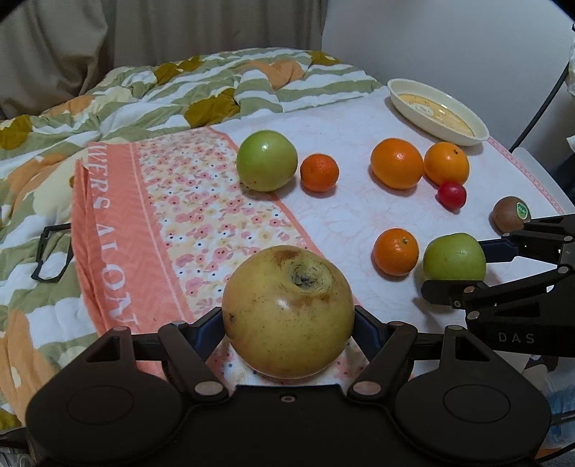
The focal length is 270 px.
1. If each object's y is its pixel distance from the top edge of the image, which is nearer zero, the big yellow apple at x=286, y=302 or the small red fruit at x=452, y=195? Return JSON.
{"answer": "the small red fruit"}
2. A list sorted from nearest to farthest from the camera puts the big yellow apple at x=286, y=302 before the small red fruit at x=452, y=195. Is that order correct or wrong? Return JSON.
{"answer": "correct"}
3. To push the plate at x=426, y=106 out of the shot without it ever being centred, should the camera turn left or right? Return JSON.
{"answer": "left"}
